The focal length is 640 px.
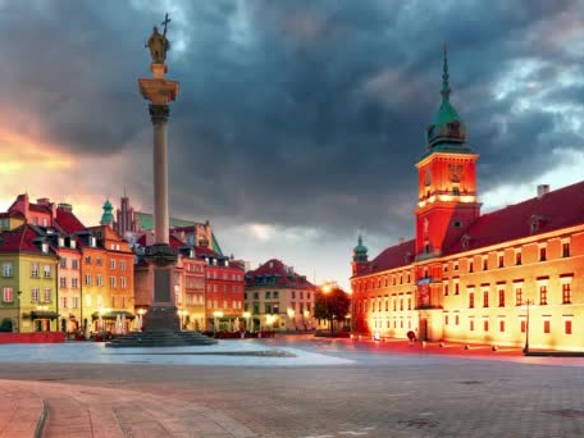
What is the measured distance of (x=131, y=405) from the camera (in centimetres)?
1592

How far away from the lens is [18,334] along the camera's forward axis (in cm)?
5764

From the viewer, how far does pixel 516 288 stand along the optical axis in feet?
225

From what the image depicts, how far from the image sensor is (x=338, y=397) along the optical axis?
18.7 m

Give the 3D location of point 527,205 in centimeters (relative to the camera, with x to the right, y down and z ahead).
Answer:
(2767, -159, 7607)

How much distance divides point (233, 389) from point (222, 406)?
3938 mm

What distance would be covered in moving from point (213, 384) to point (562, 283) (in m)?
47.9

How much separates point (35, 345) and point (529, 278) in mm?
48342

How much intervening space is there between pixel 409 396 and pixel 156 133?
3738 cm

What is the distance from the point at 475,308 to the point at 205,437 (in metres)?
69.9

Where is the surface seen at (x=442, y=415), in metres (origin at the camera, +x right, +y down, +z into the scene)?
(3.57, 4.68, 15.30)

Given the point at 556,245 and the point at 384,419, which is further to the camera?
the point at 556,245

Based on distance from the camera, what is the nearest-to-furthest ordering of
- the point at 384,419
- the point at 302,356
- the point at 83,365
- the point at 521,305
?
the point at 384,419 → the point at 83,365 → the point at 302,356 → the point at 521,305

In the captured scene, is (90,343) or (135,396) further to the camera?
(90,343)

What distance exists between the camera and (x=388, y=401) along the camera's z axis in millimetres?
17780

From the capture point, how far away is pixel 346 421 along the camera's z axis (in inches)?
565

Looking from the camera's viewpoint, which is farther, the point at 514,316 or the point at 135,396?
the point at 514,316

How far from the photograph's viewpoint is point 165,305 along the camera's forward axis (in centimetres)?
4938

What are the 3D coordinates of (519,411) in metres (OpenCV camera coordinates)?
(5.64, 4.79, 16.02)

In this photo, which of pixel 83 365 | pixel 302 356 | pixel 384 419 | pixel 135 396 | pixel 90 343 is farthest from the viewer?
pixel 90 343

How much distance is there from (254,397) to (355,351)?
3465 centimetres

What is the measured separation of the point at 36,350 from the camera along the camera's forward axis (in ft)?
149

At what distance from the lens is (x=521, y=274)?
223 ft
